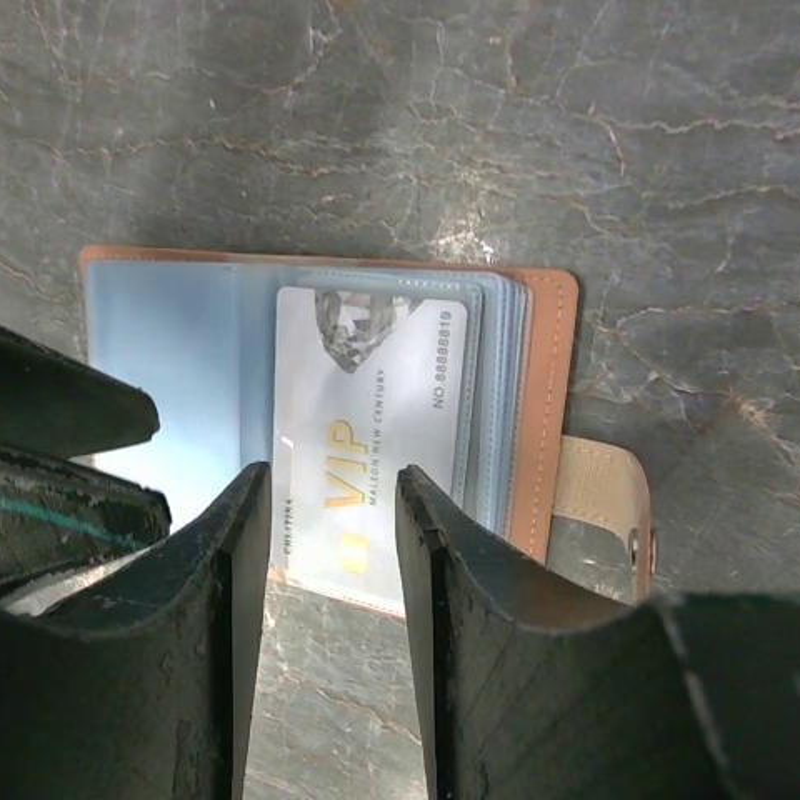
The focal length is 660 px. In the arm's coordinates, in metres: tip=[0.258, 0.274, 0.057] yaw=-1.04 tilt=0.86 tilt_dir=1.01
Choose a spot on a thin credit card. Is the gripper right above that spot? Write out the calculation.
Thin credit card: at (367, 399)
Where the gripper would land: (387, 451)
Error right in the picture ≈ -0.006 m
Error up in the picture ≈ 0.014 m
Picture right, in the arm's axes = (cos(yaw), sin(yaw)) = (cos(-1.04), sin(-1.04)) = (0.506, -0.862)
Picture up, in the arm's axes = (-sin(yaw), cos(yaw)) = (0.862, 0.506)
Move = error right · picture right + error up · picture up = -0.006 · (0.506, -0.862) + 0.014 · (0.862, 0.506) = (0.009, 0.012) m
Target = tip + move = (0.258, 0.274) + (0.009, 0.012) = (0.267, 0.286) m
Length of the move = √(0.009² + 0.012²) = 0.015 m
Lined up (within 0.02 m)? 0.015 < 0.02, so yes
